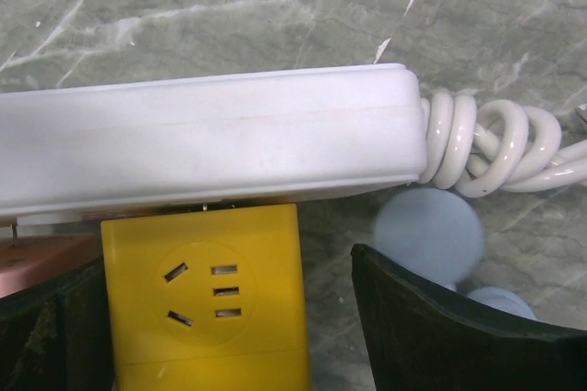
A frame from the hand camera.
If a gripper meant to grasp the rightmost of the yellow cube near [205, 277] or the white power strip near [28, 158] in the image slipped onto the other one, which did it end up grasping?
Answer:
the white power strip
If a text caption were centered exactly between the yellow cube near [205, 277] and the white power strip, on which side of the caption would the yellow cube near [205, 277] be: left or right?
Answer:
right
